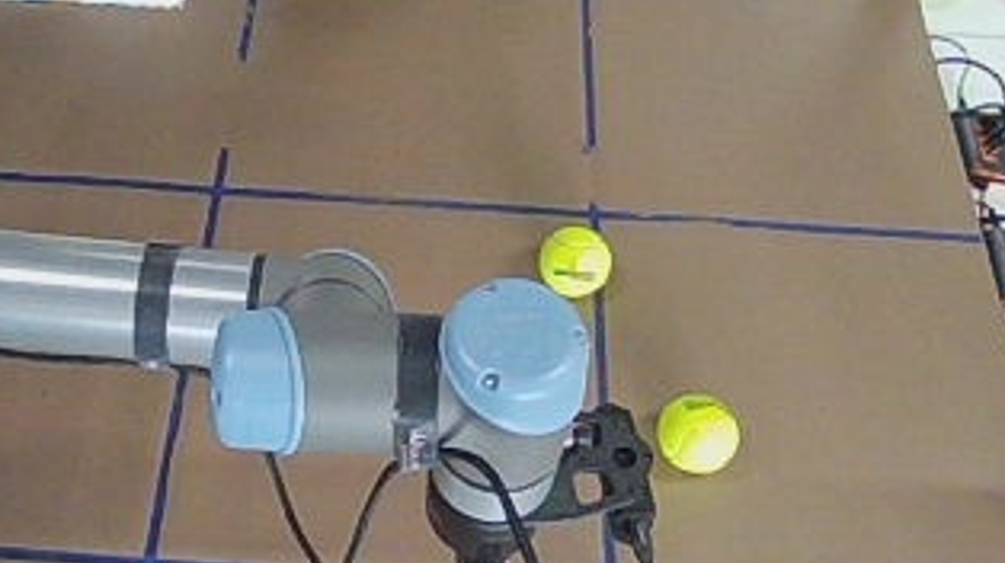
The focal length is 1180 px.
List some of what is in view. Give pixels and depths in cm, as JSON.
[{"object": "orange black power strip", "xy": [984, 135], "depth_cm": 138.2}]
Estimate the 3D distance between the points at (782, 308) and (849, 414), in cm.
12.1
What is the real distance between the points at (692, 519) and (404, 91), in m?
0.56
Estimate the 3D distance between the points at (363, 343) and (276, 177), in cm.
67.5
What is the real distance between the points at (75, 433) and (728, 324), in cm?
63.5
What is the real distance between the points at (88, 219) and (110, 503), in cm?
31.7
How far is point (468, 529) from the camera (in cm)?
70.4
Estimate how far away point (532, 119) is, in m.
1.31
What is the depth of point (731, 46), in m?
1.38
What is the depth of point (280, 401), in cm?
60.0
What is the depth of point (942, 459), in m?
1.08
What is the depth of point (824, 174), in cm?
126.8
